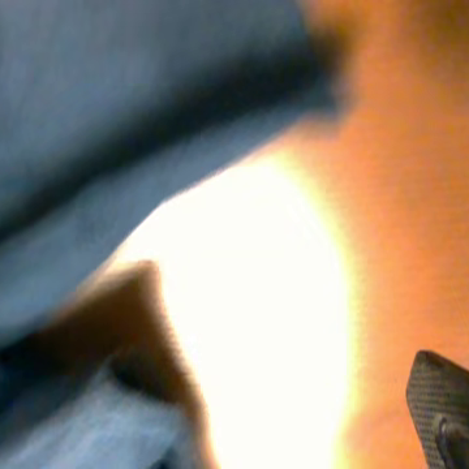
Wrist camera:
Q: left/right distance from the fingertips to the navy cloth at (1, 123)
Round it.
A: 8 centimetres to the left.
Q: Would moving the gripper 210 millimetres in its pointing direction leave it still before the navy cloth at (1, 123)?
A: No.
